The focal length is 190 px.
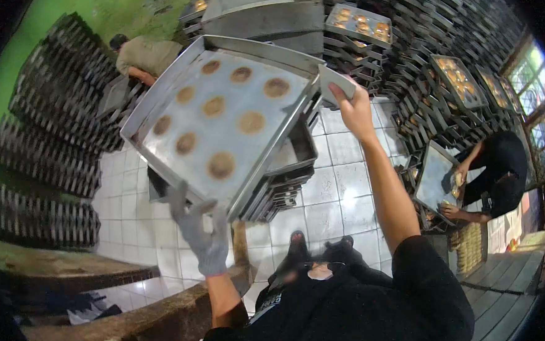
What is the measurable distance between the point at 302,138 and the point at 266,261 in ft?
4.280

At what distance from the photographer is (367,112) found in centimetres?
34.3

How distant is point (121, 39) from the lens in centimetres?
99.9

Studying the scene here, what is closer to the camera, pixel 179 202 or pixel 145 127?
pixel 179 202

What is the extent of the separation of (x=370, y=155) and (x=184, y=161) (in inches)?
16.86

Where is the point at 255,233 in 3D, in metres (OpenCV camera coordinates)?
(-0.141, 0.512, 1.515)

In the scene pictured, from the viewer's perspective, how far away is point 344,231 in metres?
1.434

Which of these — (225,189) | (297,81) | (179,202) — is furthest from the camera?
(297,81)

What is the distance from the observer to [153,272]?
1402mm

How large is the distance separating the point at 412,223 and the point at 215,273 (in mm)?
418

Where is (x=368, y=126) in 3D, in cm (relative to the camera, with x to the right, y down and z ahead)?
(19.4, -8.8, 34.7)

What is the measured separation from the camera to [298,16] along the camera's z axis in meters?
0.756

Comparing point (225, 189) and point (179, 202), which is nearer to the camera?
point (179, 202)

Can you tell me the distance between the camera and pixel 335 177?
5.047 ft

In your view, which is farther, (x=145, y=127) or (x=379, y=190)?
(x=145, y=127)

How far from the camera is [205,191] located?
412 millimetres

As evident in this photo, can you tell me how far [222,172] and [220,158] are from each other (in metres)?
0.034

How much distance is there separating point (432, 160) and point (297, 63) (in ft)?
3.678

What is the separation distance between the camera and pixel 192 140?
46.0 centimetres

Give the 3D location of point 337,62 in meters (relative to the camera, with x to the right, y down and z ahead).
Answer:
(0.479, -0.796, 1.203)

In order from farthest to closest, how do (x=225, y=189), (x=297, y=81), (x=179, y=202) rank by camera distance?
1. (x=297, y=81)
2. (x=225, y=189)
3. (x=179, y=202)

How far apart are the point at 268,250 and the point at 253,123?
128.7cm

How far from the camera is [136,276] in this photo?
118.5 cm
